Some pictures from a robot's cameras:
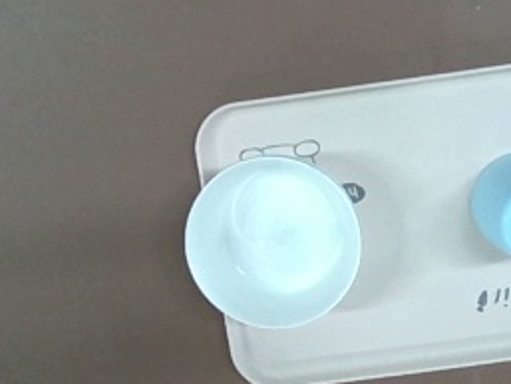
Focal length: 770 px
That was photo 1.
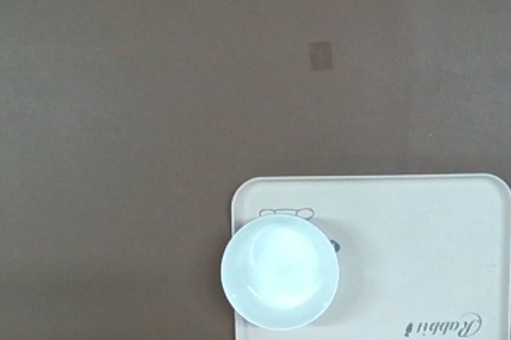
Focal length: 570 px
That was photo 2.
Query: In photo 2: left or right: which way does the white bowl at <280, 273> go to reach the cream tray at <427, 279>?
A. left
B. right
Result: B. right
